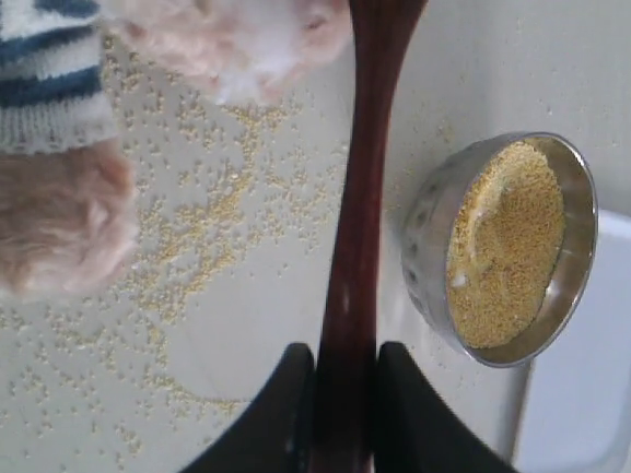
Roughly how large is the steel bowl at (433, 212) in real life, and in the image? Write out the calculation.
Real size: about 13.3 cm
Opposite edges: (449, 344), (554, 134)
Apparent size = sqrt((554 - 449)^2 + (344 - 134)^2) = 235 px
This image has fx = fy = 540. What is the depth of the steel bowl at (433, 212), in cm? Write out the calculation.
Depth = focal length * real size / apparent size = 540 * 13.3 / 235 = 30.6 cm
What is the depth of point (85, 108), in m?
0.158
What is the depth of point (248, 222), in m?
0.277
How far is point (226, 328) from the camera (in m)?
0.280
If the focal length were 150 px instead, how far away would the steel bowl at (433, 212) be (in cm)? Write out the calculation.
Depth = focal length * real size / apparent size = 150 * 13.3 / 235 = 8.5 cm
